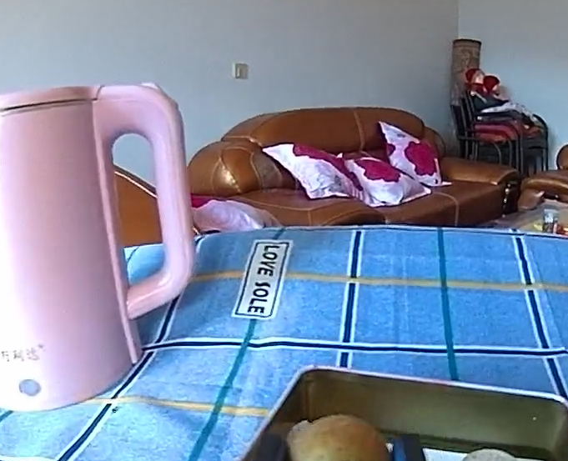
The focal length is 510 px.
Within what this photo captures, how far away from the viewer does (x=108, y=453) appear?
26.9 cm

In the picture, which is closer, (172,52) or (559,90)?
(172,52)

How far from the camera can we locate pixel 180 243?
0.36 meters

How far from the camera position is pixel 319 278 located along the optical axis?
0.44 metres

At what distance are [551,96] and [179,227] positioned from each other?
4355mm

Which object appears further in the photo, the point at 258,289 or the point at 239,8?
the point at 239,8

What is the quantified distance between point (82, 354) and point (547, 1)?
4.65 metres

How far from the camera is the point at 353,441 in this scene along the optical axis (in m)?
0.10

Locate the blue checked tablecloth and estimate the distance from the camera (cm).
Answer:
(438,295), 40.9 cm

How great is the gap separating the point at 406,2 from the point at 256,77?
1.70 meters

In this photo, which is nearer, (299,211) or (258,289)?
(258,289)

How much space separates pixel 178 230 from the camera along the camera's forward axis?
362 millimetres

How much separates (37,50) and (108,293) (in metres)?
2.10

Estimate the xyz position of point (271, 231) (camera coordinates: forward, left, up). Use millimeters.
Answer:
(500, 12, -1)

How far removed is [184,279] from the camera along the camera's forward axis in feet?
1.22

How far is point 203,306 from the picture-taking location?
43.1 centimetres

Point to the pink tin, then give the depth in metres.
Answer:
(563,420), 0.219 metres

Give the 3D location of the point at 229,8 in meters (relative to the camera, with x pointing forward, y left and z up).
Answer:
(2.671, 0.323, 1.254)

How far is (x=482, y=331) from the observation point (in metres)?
0.37
